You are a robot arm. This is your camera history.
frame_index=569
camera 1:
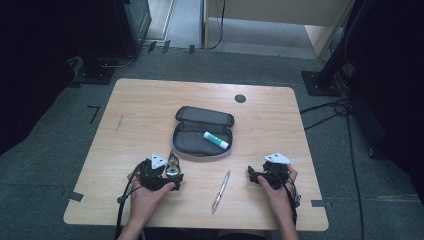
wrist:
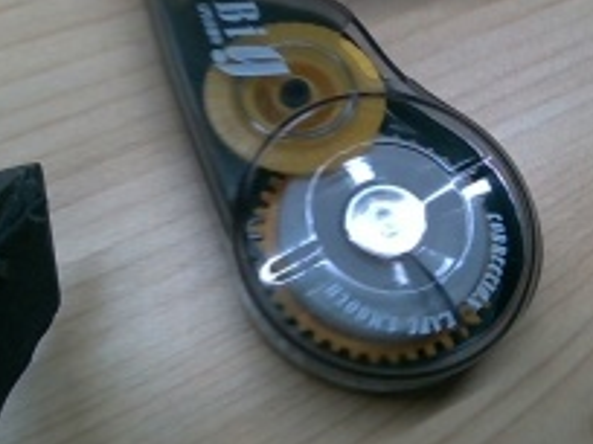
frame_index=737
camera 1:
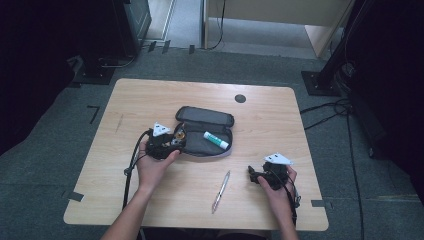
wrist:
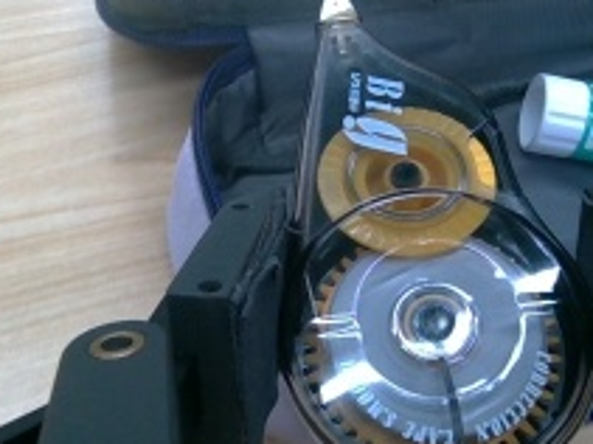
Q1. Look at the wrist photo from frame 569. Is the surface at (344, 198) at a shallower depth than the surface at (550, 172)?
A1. Yes.

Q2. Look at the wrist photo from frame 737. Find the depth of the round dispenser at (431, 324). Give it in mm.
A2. 88 mm.

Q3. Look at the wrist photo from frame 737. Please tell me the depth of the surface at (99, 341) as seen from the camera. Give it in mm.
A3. 73 mm.

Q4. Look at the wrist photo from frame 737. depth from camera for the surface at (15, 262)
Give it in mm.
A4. 176 mm.

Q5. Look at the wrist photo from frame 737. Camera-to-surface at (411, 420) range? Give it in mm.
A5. 84 mm.

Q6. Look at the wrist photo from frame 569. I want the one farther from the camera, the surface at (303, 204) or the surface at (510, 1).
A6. The surface at (510, 1).

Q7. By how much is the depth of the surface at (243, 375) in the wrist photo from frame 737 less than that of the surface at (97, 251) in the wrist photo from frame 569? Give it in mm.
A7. 32 mm.

